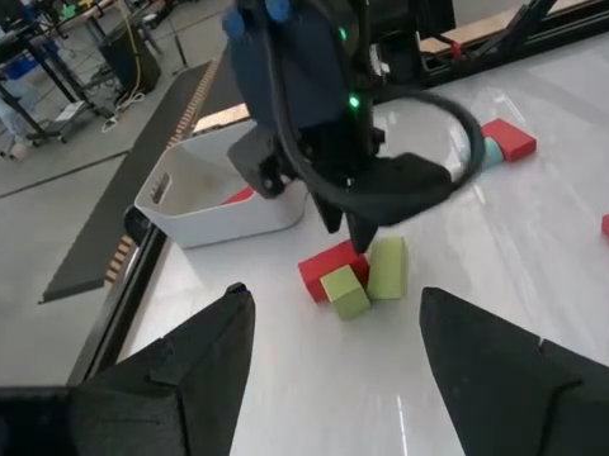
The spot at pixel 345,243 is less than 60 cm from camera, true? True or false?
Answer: true
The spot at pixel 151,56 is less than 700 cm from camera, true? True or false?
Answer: true
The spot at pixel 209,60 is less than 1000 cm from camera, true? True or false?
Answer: true
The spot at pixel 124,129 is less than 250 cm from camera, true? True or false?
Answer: false
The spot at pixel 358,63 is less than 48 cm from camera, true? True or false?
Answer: true
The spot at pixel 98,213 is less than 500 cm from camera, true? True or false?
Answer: true
